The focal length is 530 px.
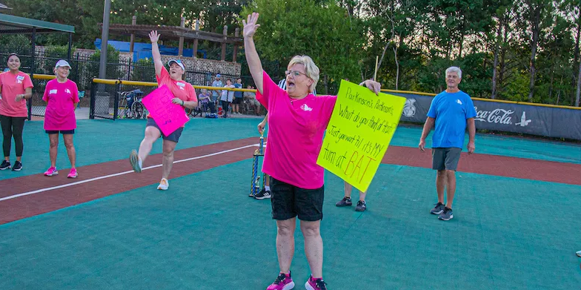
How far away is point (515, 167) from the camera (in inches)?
545

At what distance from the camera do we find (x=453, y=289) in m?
4.79

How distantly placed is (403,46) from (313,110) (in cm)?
3560

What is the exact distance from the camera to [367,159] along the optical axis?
4431 mm

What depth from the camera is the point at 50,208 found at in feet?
22.1

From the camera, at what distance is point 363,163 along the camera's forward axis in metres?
4.43

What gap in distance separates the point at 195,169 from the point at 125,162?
4.48ft

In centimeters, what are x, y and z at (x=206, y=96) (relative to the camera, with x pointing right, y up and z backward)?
(-363, 212, -2335)

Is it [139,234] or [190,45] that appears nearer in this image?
[139,234]

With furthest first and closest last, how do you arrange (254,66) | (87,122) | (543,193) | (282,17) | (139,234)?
(282,17)
(87,122)
(543,193)
(139,234)
(254,66)

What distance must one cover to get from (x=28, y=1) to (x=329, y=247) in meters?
52.2

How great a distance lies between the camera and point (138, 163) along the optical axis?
7682 mm

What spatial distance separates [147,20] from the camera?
45.6 meters

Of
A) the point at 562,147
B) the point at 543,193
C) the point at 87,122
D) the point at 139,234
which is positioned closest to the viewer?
the point at 139,234

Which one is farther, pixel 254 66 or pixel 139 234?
pixel 139 234

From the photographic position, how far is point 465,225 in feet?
23.6

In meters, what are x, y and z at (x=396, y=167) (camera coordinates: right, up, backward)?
(2.48, -0.52, -12.36)

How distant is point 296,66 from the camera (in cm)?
431

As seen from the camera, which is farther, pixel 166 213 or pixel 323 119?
pixel 166 213

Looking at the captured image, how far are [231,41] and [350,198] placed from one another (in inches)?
1248

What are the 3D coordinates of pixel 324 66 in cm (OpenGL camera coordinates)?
(212, 481, -3259)

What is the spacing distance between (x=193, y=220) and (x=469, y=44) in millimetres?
35110

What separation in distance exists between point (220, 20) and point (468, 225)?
41108 millimetres
